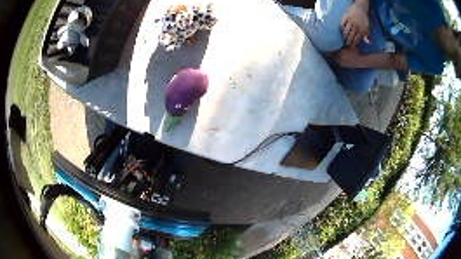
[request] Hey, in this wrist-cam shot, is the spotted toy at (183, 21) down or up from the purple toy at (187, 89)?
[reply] Up
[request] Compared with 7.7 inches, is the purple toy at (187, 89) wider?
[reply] Nope
